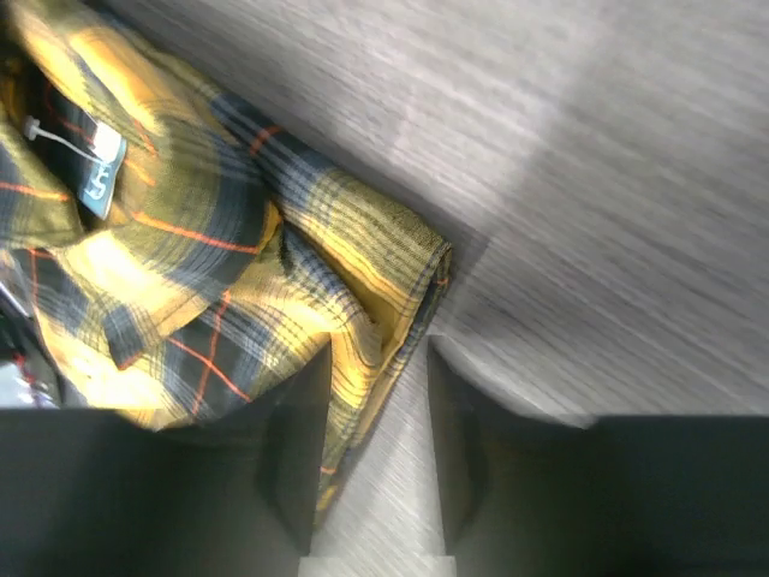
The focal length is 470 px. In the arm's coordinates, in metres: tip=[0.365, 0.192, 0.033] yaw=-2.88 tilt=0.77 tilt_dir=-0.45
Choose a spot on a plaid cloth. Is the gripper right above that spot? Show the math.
Plaid cloth: pixel (238, 253)
Spot straight below the gripper: (378, 344)
Error right in the image ≈ -0.041 m
Error up in the image ≈ 0.026 m
Image right, in the arm's axes = (cos(yaw), sin(yaw)) = (cos(-2.88), sin(-2.88)) = (-0.966, -0.259)
Image up, in the arm's axes = (-sin(yaw), cos(yaw)) = (0.259, -0.966)
Move = error right × image right + error up × image up = -0.041 × (-0.966, -0.259) + 0.026 × (0.259, -0.966) = (0.046, -0.014) m
New position = tip + move = (0.365, 0.192) + (0.046, -0.014) = (0.411, 0.178) m
Length of the move = √(0.046² + (-0.014)²) = 0.048 m
Lined up (within 0.02 m)? 0.048 ≥ 0.02, so no
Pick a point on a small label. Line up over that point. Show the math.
Small label: pixel (97, 191)
Spot straight below the gripper: (378, 344)
Error right in the image ≈ -0.135 m
Error up in the image ≈ 0.034 m
Image right, in the arm's axes = (cos(yaw), sin(yaw)) = (cos(-2.88), sin(-2.88)) = (-0.966, -0.259)
Image up, in the arm's axes = (-sin(yaw), cos(yaw)) = (0.259, -0.966)
Move = error right × image right + error up × image up = -0.135 × (-0.966, -0.259) + 0.034 × (0.259, -0.966) = (0.139, 0.002) m
New position = tip + move = (0.365, 0.192) + (0.139, 0.002) = (0.504, 0.194) m
Length of the move = √(0.139² + 0.002²) = 0.139 m
Lined up to begin with (within 0.02 m)? 0.139 ≥ 0.02, so no
